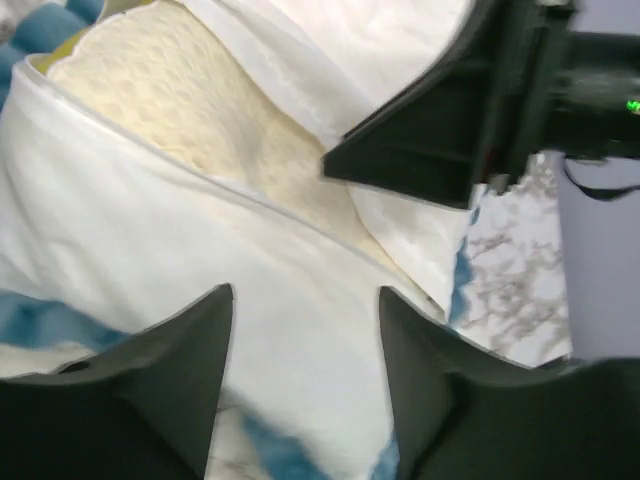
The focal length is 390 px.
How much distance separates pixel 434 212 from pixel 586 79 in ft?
0.635

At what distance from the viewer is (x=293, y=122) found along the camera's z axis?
0.951 ft

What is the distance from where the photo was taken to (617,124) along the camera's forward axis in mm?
175

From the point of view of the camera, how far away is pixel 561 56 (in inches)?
6.35

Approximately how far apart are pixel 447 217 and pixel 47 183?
1.020 feet

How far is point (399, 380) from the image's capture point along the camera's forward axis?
0.104 metres

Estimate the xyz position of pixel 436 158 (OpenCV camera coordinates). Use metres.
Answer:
(0.056, -0.043, 0.193)

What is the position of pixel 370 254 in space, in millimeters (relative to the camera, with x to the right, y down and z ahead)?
(38, 8, 317)

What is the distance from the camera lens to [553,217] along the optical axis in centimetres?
67.4

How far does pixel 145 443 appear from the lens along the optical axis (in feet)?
0.237

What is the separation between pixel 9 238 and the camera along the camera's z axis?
228 millimetres

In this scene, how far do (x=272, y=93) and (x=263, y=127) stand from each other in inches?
0.95

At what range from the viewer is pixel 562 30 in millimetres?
157

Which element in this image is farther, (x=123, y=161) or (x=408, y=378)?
(x=123, y=161)

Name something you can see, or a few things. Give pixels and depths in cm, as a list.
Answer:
- pillow (170,90): 23.2 cm
- pillowcase (120,230): 22.8 cm

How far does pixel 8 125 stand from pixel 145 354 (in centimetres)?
20.6

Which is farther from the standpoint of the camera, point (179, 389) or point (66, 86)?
point (66, 86)

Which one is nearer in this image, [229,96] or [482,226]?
[229,96]
